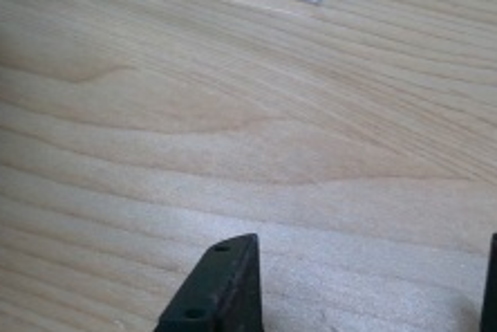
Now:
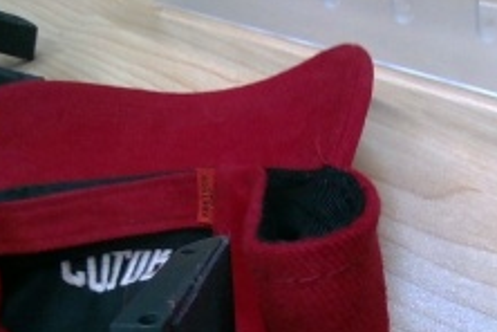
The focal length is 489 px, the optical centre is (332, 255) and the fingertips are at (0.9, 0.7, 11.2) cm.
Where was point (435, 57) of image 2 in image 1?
out of view
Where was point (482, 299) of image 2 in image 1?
[123, 180]
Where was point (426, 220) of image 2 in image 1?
[70, 106]
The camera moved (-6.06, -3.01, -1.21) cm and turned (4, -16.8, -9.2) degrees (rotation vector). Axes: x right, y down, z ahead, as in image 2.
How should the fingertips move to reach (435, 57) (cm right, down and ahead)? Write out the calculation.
In image 1: out of view, so can't triangulate
Depth by eye ≈ 21.1 cm
Right of the camera = (x - centre x) * depth / focal length = (435 - 332) * 21.1 / 489 = 4.4 cm
Down from the camera = (y - centre y) * depth / focal length = (57 - 255) * 21.1 / 489 = -8.5 cm
Offset = (right, down, depth) - fingertips = (4.4, -8.5, 21.1) - (0.9, 0.7, 11.2) = (3.5, -9.2, 9.9) cm
Between the fingers? no
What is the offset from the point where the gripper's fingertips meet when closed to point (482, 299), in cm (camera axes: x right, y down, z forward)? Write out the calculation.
In image 1: (123, 180)
Lens distortion: small
With the camera's turn undone = (123, 180) rotated by (-4, 16.8, 9.2) degrees = (289, 200)
Shift in x = 289 - 482 = -193 px
Pixels from centre = 289 - 332 = -43 px
Depth = (focal length * move right - pixels from centre * move ahead) / shift = (489 * (-6.06) - (-43) * (-1.21)) / (-193) = (-2963.34 - 52.03) / (-193) = -3015.37 / (-193) = 15.6 cm
Right of the camera = (x - centre x) * depth / focal length = (482 - 332) * 15.6 / 489 = 4.8 cm
Down from the camera = (y - centre y) * depth / focal length = (299 - 255) * 15.6 / 489 = 1.4 cm
Offset = (right, down, depth) - fingertips = (4.8, 1.4, 15.6) - (0.9, 0.7, 11.2) = (3.9, 0.7, 4.4) cm
Between the fingers? no
